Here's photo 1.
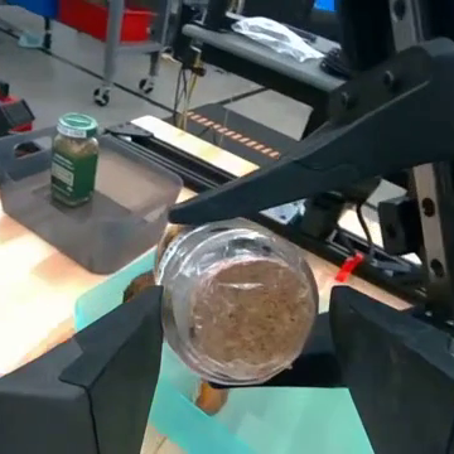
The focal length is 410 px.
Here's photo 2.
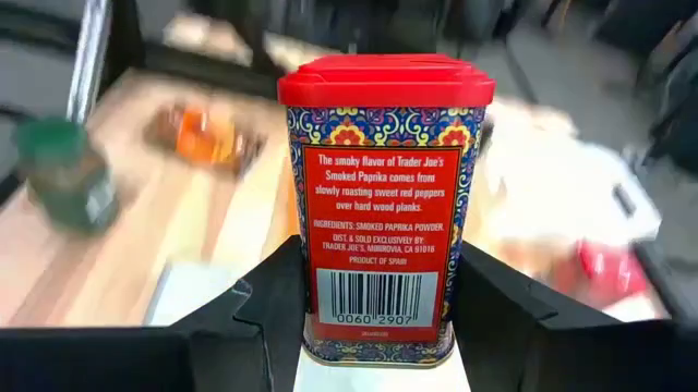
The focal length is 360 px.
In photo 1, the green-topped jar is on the left.
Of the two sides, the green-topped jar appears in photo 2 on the left.
